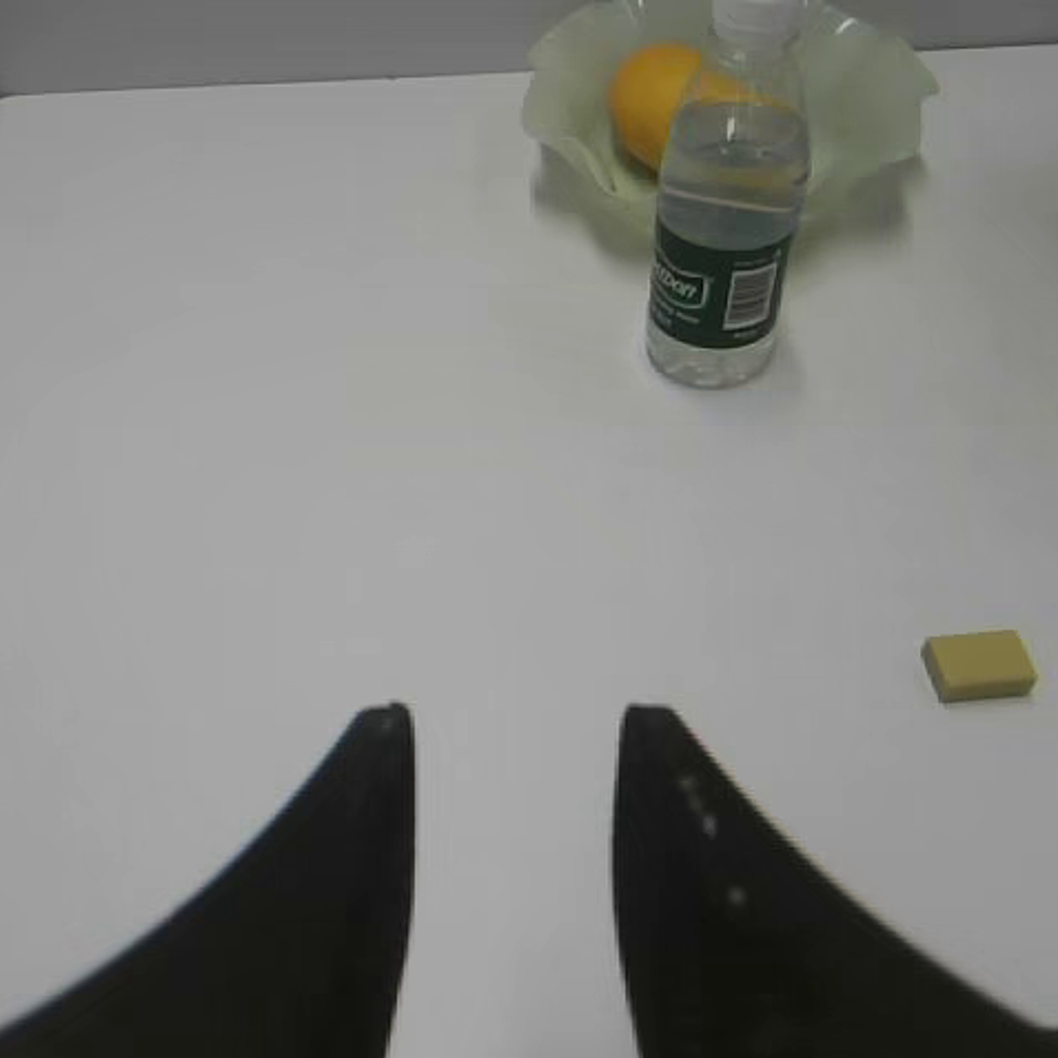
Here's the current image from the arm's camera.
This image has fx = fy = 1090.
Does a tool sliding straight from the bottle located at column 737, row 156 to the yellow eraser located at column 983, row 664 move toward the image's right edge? Yes
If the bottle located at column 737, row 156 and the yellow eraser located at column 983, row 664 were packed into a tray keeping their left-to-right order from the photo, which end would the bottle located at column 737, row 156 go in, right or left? Left
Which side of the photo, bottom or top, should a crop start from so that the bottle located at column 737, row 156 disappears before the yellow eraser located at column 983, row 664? Top
